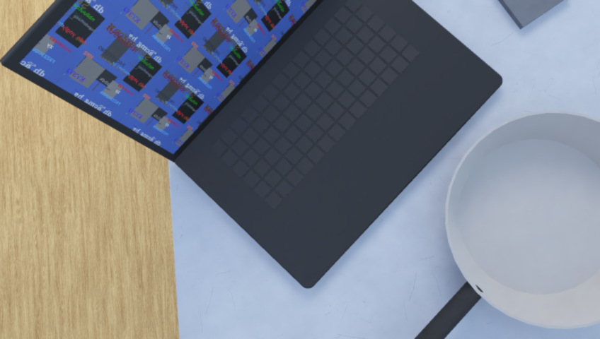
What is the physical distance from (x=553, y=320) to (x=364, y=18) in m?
0.41

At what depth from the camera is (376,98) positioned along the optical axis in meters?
0.50

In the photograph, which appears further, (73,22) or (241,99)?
(241,99)

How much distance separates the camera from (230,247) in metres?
0.52

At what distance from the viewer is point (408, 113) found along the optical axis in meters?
0.50

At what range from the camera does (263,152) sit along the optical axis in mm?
509

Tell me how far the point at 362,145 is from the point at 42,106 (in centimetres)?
145.3

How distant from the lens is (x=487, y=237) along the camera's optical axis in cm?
49.3

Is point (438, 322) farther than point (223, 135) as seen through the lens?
No

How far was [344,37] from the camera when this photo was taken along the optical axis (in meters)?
0.51

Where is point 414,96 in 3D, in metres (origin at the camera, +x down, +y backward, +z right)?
(-0.090, -0.501, 0.140)

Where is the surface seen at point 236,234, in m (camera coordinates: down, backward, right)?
(0.082, -0.518, -0.080)

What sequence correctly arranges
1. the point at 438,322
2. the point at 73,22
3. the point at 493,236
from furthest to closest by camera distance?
the point at 493,236 > the point at 438,322 > the point at 73,22

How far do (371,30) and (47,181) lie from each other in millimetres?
1424

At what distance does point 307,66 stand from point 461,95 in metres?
0.19

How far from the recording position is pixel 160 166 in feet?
4.81

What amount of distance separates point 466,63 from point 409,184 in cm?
16.4

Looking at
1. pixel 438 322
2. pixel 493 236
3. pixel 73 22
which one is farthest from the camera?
pixel 493 236

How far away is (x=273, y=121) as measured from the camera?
0.51 meters

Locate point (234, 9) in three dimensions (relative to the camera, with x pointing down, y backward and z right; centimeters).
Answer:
(-17.3, -44.1, -7.0)

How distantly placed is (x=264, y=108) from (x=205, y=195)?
0.440ft

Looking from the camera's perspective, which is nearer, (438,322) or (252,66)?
(438,322)

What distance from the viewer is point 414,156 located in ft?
1.63
